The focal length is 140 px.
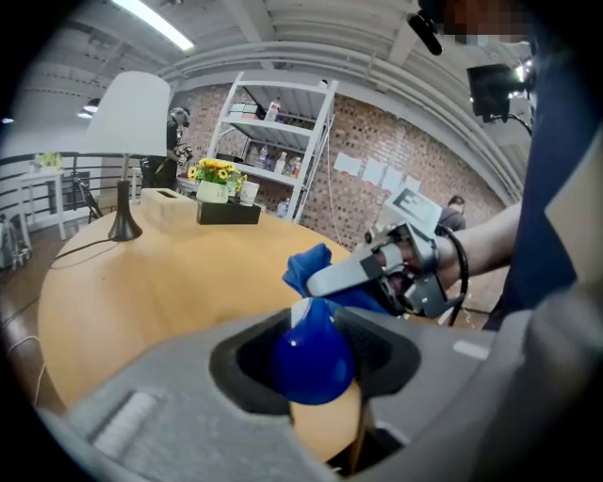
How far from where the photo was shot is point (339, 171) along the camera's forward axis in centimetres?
156.1

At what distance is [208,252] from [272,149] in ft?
5.535

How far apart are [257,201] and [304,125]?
111.0 cm

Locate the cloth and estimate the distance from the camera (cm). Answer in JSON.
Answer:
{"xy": [308, 267], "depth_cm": 15.0}

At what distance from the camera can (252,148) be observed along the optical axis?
5.139 ft

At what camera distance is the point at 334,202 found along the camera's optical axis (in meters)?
1.659

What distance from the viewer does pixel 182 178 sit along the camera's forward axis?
1289 millimetres

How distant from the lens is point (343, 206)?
1660 millimetres

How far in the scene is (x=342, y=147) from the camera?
4.868 feet

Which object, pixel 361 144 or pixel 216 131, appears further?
pixel 361 144

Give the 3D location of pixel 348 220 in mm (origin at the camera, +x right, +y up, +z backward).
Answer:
(487, 220, -1697)

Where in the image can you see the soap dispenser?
[314,356]

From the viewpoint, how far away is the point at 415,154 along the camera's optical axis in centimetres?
140.0

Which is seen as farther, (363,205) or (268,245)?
(363,205)

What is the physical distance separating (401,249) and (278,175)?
109.5cm

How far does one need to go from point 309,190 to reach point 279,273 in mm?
1471

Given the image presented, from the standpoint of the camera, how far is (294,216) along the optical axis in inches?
66.51

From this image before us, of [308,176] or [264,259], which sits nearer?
[264,259]

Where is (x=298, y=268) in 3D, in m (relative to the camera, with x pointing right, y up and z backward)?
(-0.010, -0.032, -0.148)
